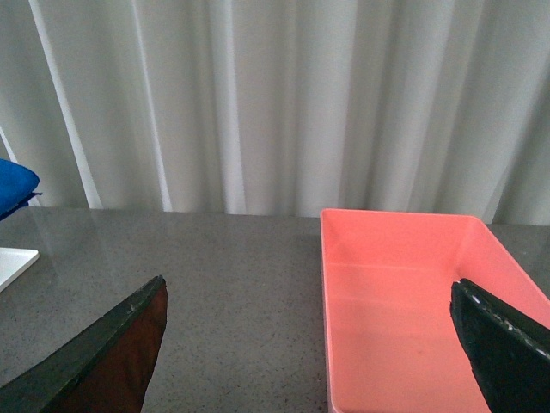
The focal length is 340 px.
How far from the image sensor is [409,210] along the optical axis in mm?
702

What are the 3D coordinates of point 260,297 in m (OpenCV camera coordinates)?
(-0.022, 0.133, 0.525)

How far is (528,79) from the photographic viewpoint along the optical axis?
55.3 centimetres

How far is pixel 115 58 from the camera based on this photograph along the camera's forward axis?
2.067 ft

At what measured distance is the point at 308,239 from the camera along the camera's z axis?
0.671m

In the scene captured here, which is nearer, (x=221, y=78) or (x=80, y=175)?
(x=221, y=78)

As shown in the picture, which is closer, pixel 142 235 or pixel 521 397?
pixel 521 397

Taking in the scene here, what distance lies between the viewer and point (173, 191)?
0.738 metres

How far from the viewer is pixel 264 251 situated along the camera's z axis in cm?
63.2

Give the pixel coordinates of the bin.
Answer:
[395,215]

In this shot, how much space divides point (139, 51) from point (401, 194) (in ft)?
1.813

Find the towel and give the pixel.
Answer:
[14,184]

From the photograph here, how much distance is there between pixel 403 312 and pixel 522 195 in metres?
0.414

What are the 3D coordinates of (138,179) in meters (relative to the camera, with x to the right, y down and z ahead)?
(-0.307, -0.070, 0.768)

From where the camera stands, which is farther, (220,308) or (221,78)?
(221,78)

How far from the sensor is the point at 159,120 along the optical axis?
64.7 cm

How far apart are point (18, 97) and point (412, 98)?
0.747m

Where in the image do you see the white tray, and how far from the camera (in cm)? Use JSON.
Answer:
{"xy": [14, 262], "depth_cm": 58.4}

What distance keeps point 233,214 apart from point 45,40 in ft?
1.509

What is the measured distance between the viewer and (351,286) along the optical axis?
538mm
